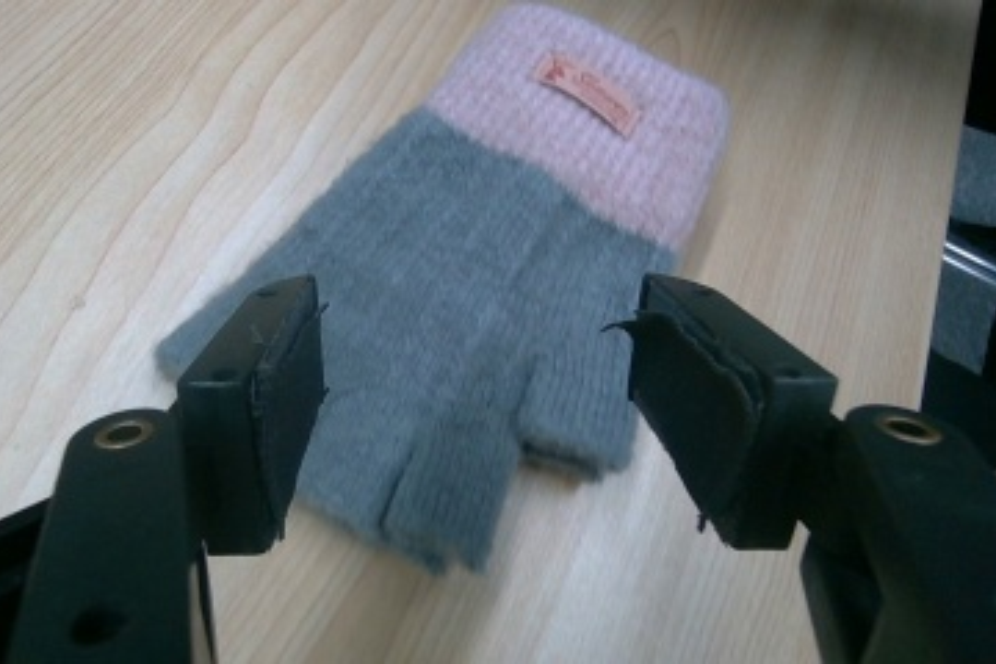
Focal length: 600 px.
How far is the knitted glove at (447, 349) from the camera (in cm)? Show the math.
Physical span ≈ 15.9 cm
Endpoints: (299, 494), (713, 91)
Span in the image = √((713 − 299)² + (494 − 91)²) = 578 px
Depth = focal length × physical span ÷ span in the image = 600 × 15.9 ÷ 578 = 16.5 cm
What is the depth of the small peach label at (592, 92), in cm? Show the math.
Physical span ≈ 3.1 cm
Endpoints: (544, 61), (637, 121)
Span in the image = √((637 − 544)² + (121 − 61)²) = 111 px
Depth = focal length × physical span ÷ span in the image = 600 × 3.1 ÷ 111 = 16.8 cm
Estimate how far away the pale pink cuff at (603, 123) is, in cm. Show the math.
Physical span ≈ 7.9 cm
Endpoints: (463, 51), (709, 178)
Span in the image = √((709 − 463)² + (178 − 51)²) = 277 px
Depth = focal length × physical span ÷ span in the image = 600 × 7.9 ÷ 277 = 17.1 cm
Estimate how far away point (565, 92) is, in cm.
16.4
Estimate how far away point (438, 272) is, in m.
0.17
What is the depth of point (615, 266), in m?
0.17
